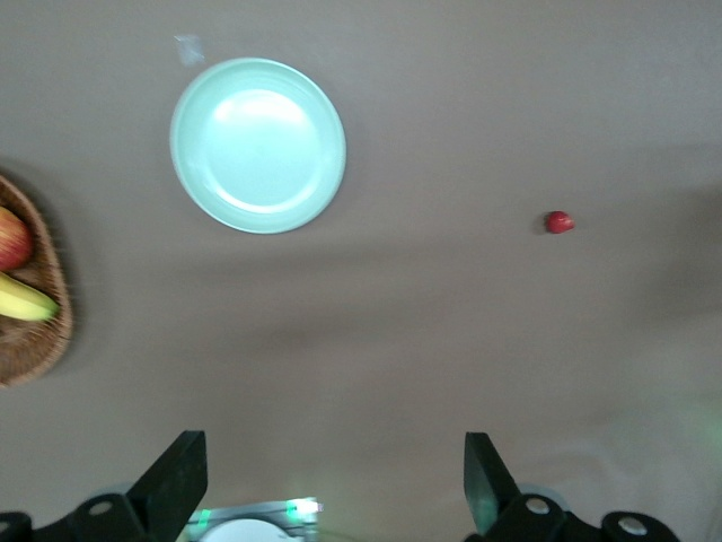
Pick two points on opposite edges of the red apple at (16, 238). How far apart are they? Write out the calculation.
True size ~ 5.7 cm
Edge pixels: (16, 216), (16, 267)
Apparent size = 267 - 216 = 51 px
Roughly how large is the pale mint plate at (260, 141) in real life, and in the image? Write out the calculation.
True size ~ 19.9 cm
Edge pixels: (257, 59), (257, 233)
Apparent size = 233 - 59 = 174 px
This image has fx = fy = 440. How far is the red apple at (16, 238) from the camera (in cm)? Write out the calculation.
Distance = focal length * true size / apparent size = 440 * 5.7 / 51 = 49.2 cm
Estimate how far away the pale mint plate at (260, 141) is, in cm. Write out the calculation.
Distance = focal length * true size / apparent size = 440 * 19.9 / 174 = 50.3 cm
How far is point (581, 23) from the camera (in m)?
0.551
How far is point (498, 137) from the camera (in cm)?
57.4
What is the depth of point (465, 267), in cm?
61.7
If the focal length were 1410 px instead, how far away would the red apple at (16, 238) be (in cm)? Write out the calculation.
Distance = focal length * true size / apparent size = 1410 * 5.7 / 51 = 157.6 cm
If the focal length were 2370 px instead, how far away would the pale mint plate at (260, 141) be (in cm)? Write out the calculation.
Distance = focal length * true size / apparent size = 2370 * 19.9 / 174 = 271.1 cm
